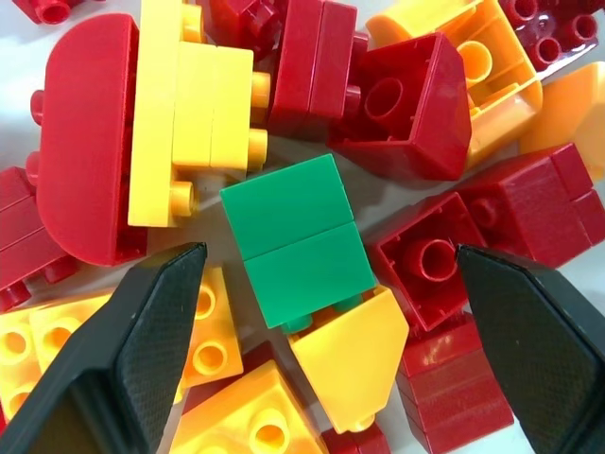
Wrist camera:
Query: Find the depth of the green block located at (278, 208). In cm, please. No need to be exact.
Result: Approximately 10 centimeters.
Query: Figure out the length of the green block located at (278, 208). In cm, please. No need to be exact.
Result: Approximately 3 centimeters.
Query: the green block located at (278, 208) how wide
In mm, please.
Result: Approximately 18 millimeters.
